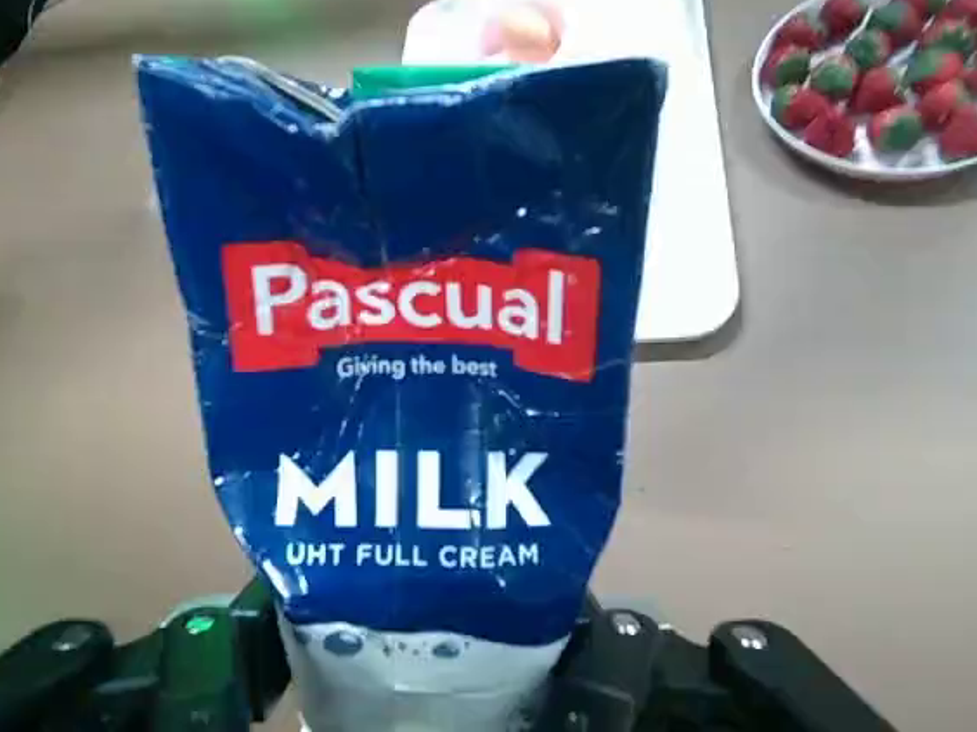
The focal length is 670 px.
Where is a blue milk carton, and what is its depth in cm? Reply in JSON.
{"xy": [423, 350], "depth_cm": 8.1}
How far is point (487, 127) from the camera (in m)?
0.074
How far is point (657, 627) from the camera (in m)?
0.105
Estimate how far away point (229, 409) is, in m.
0.085
